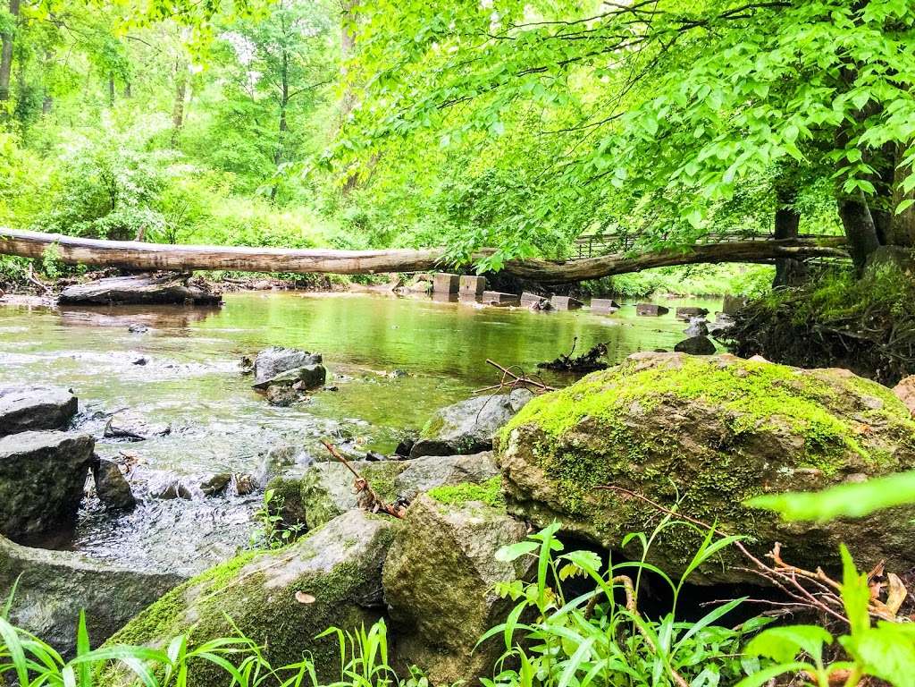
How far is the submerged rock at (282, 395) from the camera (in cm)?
595.7
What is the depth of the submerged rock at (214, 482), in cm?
384.8
